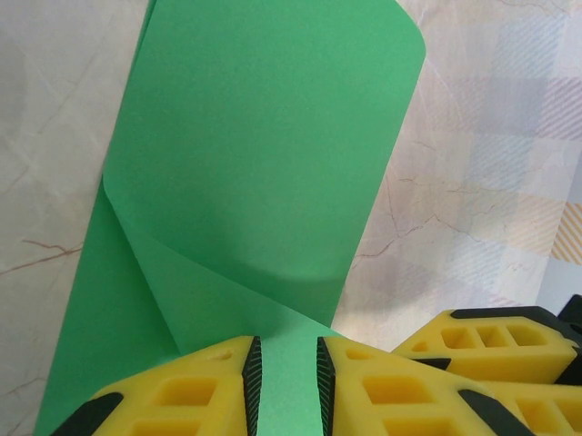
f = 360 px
From the viewpoint of this photo, the spot at (549,185) is 0.37 m away.
Between the paper seen at (273,163) and the spot at (55,209), the one that comes first in depth is the spot at (55,209).
The spot at (443,63) has a depth from the camera of 0.16 m.
The camera is separated from the spot at (331,377) by 0.08 m.
